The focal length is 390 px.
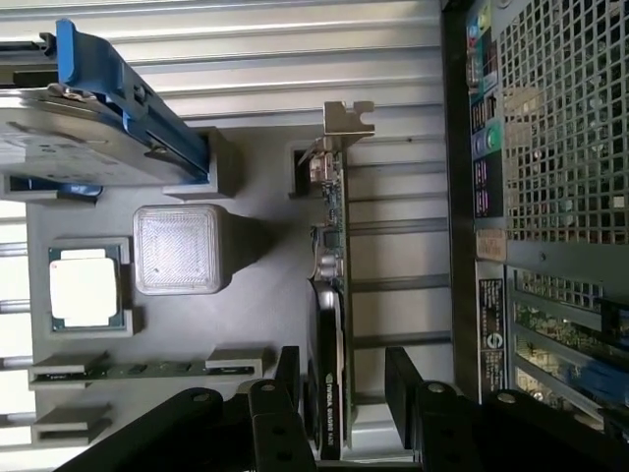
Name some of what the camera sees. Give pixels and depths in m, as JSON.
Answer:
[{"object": "cpu", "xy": [84, 287], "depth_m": 0.245}, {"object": "gpu", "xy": [331, 285], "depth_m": 0.193}]

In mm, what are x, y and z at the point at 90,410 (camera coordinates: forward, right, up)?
(256, -149, -114)

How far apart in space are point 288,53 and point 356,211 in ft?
0.392

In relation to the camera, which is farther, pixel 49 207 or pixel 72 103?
pixel 49 207

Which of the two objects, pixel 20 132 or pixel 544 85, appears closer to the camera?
pixel 20 132

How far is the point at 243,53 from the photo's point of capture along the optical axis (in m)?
0.267

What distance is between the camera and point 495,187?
221mm

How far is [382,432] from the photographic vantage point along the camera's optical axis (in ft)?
0.882

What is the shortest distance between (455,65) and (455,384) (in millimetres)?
208

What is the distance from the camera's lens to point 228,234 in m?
0.133

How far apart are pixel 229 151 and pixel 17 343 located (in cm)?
20.1

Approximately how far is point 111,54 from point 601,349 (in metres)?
0.191

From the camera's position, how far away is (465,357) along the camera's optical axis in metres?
0.252

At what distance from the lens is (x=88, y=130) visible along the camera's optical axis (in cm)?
13.6

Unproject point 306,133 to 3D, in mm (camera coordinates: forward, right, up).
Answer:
(263, -5, 73)

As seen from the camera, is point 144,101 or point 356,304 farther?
point 356,304

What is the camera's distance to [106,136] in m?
0.143

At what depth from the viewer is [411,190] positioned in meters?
0.268
